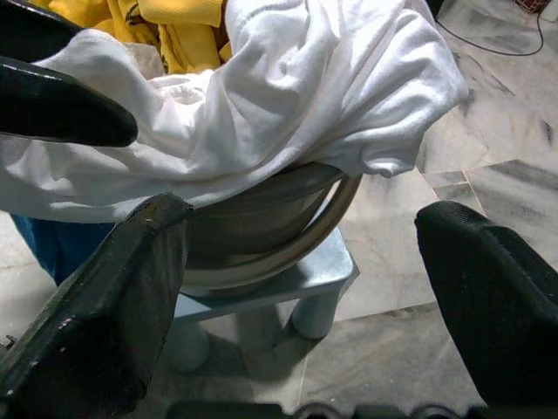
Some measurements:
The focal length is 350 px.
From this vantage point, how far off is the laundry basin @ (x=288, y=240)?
32.9 cm
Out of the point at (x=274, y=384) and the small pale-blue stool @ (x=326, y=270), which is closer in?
the small pale-blue stool @ (x=326, y=270)
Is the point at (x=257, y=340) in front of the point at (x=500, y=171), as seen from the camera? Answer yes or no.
yes
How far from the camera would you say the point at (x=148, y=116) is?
18.2 cm
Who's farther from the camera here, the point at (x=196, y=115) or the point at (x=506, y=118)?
the point at (x=506, y=118)
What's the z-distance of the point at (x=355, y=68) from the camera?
19.5 cm
